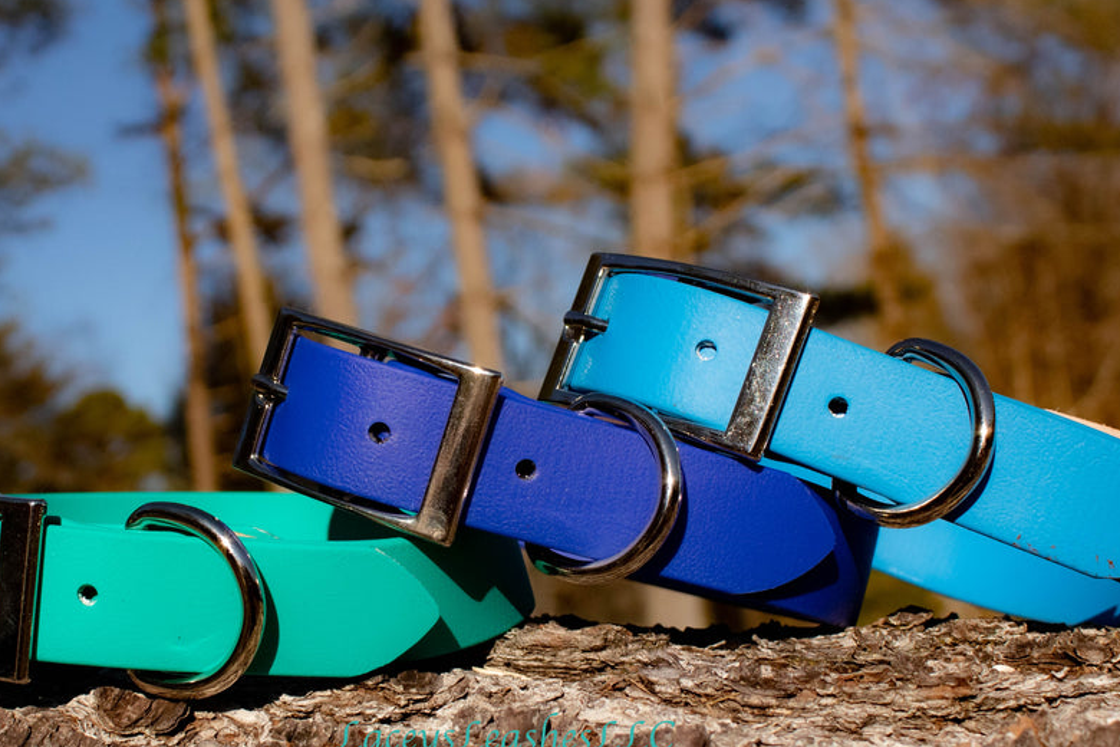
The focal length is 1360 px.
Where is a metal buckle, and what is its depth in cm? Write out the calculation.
Position in the image: (763, 358)
Endpoints: (565, 315), (791, 369)
Span in the image = √((791 - 565)² + (369 - 315)²) = 232 px
True span ≈ 4.2 cm
Distance = focal length × true span / span in the image = 1360 × 4.2 / 232 = 24.6 cm
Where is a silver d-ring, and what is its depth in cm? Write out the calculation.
Position in the image: (240, 579)
Endpoints: (197, 509), (220, 691)
Span in the image = √((220 - 197)² + (691 - 509)²) = 183 px
True span ≈ 2.9 cm
Distance = focal length × true span / span in the image = 1360 × 2.9 / 183 = 21.6 cm
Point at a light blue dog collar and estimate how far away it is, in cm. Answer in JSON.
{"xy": [899, 444], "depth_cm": 24.3}
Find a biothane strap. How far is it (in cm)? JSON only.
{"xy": [171, 582], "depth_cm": 21.6}
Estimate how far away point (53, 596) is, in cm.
22.0
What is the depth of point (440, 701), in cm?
22.6
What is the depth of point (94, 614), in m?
0.219
